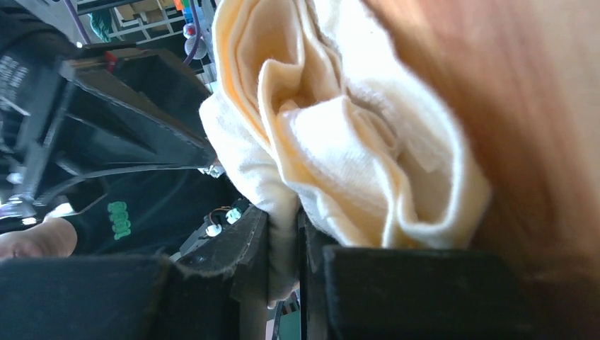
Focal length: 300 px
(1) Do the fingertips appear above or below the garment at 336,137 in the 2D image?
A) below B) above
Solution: A
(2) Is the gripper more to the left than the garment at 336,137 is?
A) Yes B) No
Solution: A
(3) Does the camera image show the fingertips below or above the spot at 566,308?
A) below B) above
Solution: B
